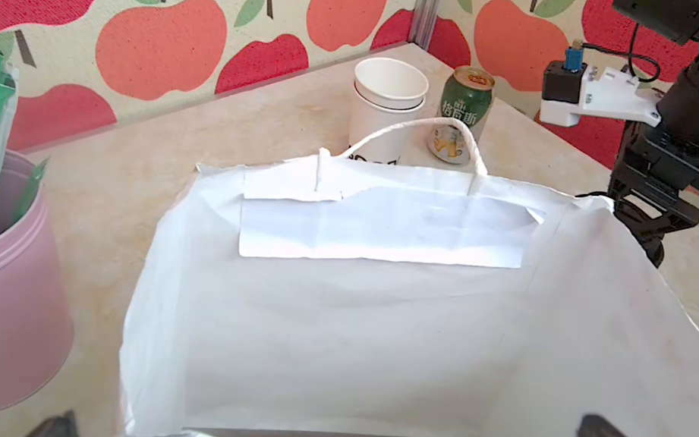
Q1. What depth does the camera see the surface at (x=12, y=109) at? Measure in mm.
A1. The surface at (x=12, y=109) sits about 335 mm away.

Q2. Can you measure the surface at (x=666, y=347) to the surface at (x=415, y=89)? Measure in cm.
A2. 40.3 cm or so.

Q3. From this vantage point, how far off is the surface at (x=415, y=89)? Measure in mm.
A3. 583 mm.

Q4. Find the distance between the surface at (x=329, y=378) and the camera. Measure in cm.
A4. Its depth is about 34.1 cm.

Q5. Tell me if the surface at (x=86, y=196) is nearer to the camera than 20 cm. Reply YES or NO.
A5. NO.

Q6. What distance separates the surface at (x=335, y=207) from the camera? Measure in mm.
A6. The camera is 249 mm from the surface at (x=335, y=207).

